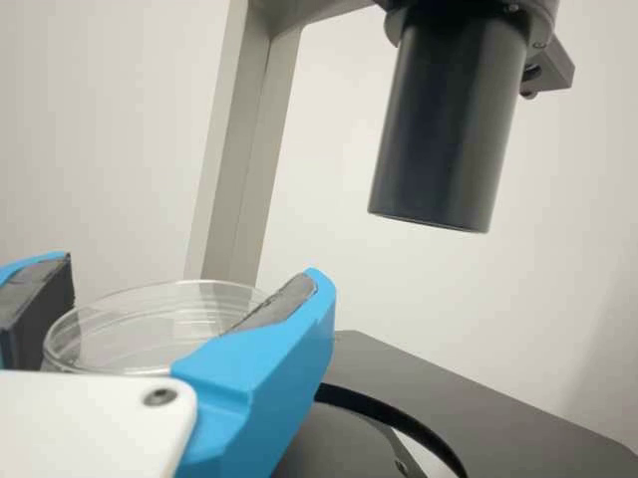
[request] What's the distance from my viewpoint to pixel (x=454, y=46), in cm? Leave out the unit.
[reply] 13.2
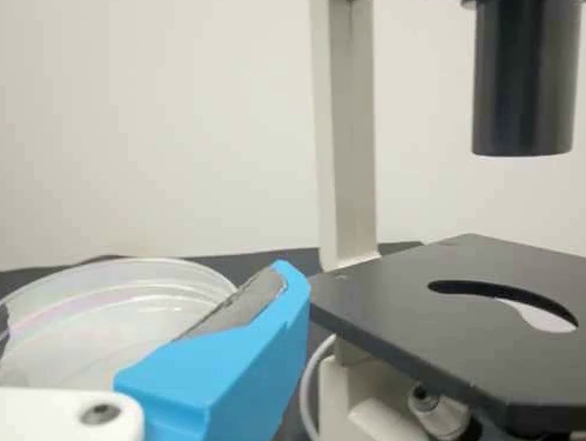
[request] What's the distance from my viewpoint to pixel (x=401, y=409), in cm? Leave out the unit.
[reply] 33.4
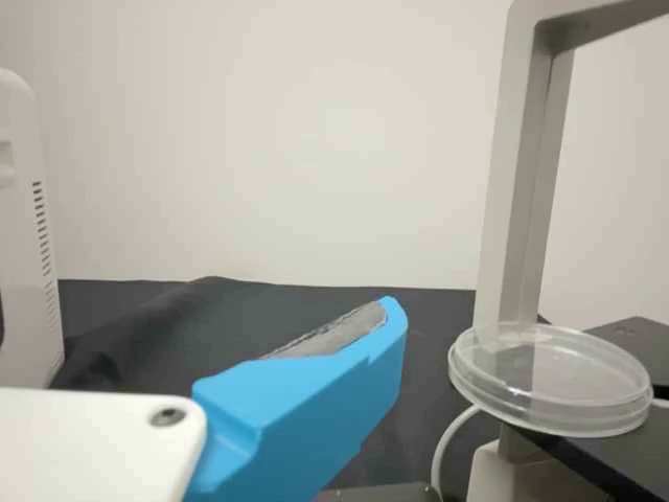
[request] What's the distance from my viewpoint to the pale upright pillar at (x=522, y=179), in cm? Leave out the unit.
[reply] 30.1
